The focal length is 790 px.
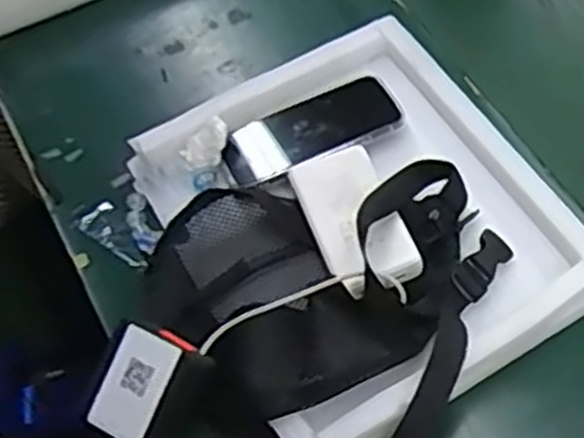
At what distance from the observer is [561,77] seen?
825 millimetres

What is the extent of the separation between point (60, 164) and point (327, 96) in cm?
26.4

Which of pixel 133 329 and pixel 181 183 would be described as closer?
pixel 133 329

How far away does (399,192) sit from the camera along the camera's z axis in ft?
2.13

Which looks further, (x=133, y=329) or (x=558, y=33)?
(x=558, y=33)

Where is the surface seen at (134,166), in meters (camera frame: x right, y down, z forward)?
(-0.131, -0.044, 0.772)

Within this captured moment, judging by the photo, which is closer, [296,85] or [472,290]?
[472,290]

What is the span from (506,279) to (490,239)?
0.116ft

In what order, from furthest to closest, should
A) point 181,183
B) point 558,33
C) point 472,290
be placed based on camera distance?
point 558,33 > point 181,183 > point 472,290

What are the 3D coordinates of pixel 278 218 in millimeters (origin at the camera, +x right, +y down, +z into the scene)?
(-7, 0, 706)

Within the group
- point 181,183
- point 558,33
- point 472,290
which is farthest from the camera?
point 558,33

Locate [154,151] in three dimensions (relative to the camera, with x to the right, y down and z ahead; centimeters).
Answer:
(-11.3, -5.8, 76.2)

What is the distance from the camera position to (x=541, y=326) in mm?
576

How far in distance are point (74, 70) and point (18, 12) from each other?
0.09 m

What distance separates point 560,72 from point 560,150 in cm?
8.6

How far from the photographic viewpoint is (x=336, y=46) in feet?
2.54

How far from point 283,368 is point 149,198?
0.779 ft

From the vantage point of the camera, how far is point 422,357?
57.3cm

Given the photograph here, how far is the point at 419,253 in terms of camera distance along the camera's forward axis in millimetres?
631

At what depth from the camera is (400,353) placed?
0.58 m

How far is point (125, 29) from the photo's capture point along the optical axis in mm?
901

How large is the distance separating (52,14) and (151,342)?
0.47 metres

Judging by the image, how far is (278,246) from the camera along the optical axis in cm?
68.8
